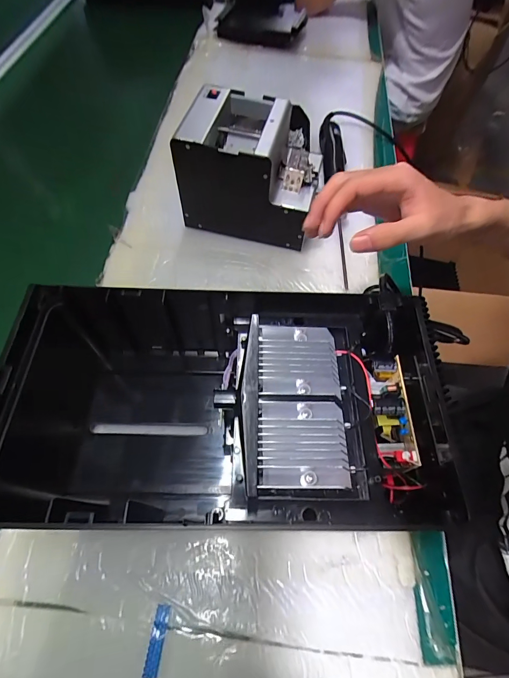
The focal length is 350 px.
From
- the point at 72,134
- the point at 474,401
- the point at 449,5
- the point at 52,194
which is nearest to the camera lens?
the point at 474,401

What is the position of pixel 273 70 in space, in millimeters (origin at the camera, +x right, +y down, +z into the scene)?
(45, -620, 810)

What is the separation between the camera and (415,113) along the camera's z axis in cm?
109.5

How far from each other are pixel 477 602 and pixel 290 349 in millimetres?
298

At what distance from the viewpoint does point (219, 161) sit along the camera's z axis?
411mm

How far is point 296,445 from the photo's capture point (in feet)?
0.98

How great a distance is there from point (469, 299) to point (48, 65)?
4.053ft

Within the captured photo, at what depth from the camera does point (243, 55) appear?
0.81 metres

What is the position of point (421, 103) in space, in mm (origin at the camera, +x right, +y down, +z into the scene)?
(507, -712, 1057)

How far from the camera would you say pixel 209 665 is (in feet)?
0.97

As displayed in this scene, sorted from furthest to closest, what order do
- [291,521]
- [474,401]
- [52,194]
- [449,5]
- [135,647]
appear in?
[52,194] > [449,5] > [474,401] > [135,647] > [291,521]

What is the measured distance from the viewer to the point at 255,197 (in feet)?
1.47

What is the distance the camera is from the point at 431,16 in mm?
866

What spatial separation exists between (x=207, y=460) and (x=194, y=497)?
0.04 m

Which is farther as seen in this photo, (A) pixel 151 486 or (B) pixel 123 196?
(B) pixel 123 196

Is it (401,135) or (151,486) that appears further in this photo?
(401,135)

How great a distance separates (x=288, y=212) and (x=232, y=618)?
17.60 inches

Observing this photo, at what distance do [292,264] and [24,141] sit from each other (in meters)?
1.12

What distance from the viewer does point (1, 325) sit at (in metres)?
0.99

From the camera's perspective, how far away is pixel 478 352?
36.99 inches

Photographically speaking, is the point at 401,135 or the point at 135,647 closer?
the point at 135,647

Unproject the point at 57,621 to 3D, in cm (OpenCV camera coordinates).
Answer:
(-17.1, 24.6, 31.0)

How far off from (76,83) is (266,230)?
0.91 metres
